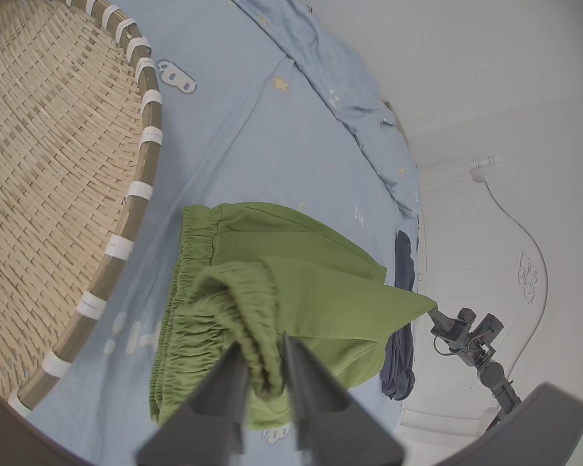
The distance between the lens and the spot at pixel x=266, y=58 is 28.0 centimeters.
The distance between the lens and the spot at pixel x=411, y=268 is 64.1 centimeters.
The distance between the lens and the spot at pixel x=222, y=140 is 19.7 centimeters.
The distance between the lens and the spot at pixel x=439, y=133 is 129.3 centimeters.
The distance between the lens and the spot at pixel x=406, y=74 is 104.9 centimeters.
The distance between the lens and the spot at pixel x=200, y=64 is 18.5 centimeters.
